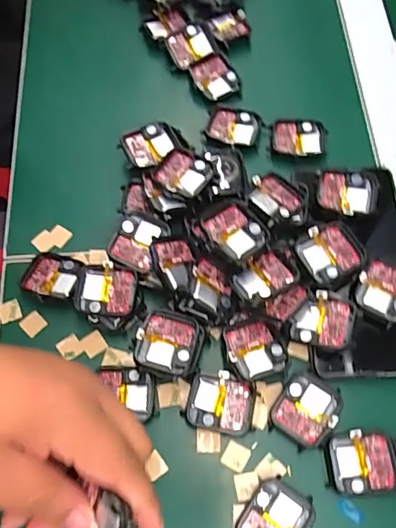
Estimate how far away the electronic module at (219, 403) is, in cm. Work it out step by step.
Edge pixels: (186, 404), (254, 403)
Real span ≈ 4.5 cm
Span in the image = √((254 − 186)² + (404 − 403)²) = 68 px
Focal length ≈ 480 px
Depth = focal length × real span ÷ span in the image = 480 × 4.5 ÷ 68 = 31.8 cm
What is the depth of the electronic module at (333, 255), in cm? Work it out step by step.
Edge pixels: (307, 228), (351, 280)
Real span ≈ 4.7 cm
Span in the image = √((351 − 307)² + (280 − 228)²) = 68 px
Depth = focal length × real span ÷ span in the image = 480 × 4.7 ÷ 68 = 33.2 cm
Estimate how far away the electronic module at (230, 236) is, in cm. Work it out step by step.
Edge pixels: (208, 208), (253, 256)
Real span ≈ 4.6 cm
Span in the image = √((253 − 208)² + (256 − 208)²) = 66 px
Depth = focal length × real span ÷ span in the image = 480 × 4.6 ÷ 66 = 33.5 cm
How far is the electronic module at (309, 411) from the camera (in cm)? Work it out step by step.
Edge pixels: (325, 383), (288, 438)
Real span ≈ 4.3 cm
Span in the image = √((325 − 288)² + (438 − 383)²) = 66 px
Depth = focal length × real span ÷ span in the image = 480 × 4.3 ÷ 66 = 31.3 cm
